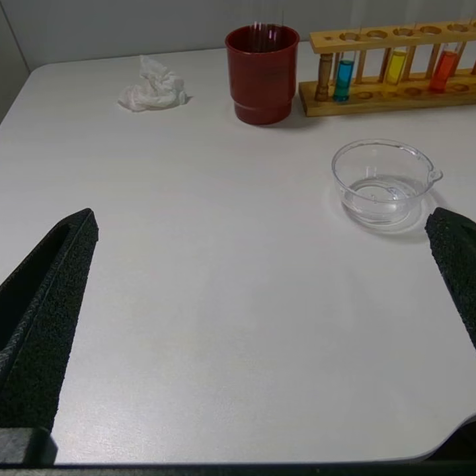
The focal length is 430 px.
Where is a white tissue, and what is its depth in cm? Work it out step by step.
Position in the image: (157, 94)
Edge pixels: (147, 109), (168, 69)
Apparent span = √((168 − 147)² + (109 − 69)²) = 45 px
Physical span ≈ 5.9 cm
Distance from the camera = focal length × physical span ÷ apparent span = 430 × 5.9 ÷ 45 = 56.4 cm
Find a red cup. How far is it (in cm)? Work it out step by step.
Position in the image: (262, 71)
Edge pixels: (229, 75), (295, 75)
Apparent span = 295 − 229 = 66 px
Physical span ≈ 7.3 cm
Distance from the camera = focal length × physical span ÷ apparent span = 430 × 7.3 ÷ 66 = 47.6 cm
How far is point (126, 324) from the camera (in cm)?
32.7
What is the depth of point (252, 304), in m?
0.331
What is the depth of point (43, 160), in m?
0.487
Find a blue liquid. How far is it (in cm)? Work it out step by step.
Position in the image: (344, 67)
Edge pixels: (340, 101), (346, 59)
Apparent span = √((346 − 340)² + (101 − 59)²) = 42 px
Physical span ≈ 4.6 cm
Distance from the camera = focal length × physical span ÷ apparent span = 430 × 4.6 ÷ 42 = 47.1 cm
